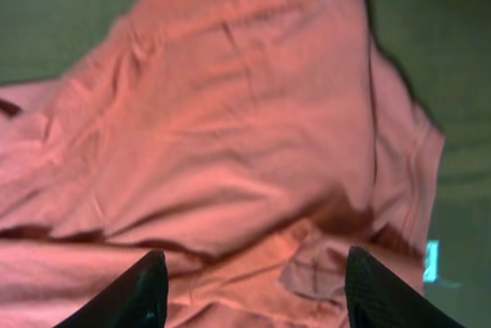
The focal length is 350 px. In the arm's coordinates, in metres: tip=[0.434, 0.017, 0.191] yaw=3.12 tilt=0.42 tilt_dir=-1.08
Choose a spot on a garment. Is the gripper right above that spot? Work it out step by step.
Garment: at (229, 144)
Spot straight below the gripper: (306, 176)
Error right in the image ≈ -0.067 m
Error up in the image ≈ 0.025 m
Image right, in the arm's axes = (cos(yaw), sin(yaw)) = (cos(3.12), sin(3.12)) = (-1.000, 0.022)
Image up, in the arm's axes = (-sin(yaw), cos(yaw)) = (-0.022, -1.000)
Move = error right × image right + error up × image up = -0.067 × (-1.000, 0.022) + 0.025 × (-0.022, -1.000) = (0.066, -0.026) m
Target = tip + move = (0.434, 0.017) + (0.066, -0.026) = (0.500, -0.009) m
Distance to move = √(0.066² + (-0.026)²) = 0.071 m
Lined up (within 0.02 m)? 0.071 ≥ 0.02, so no
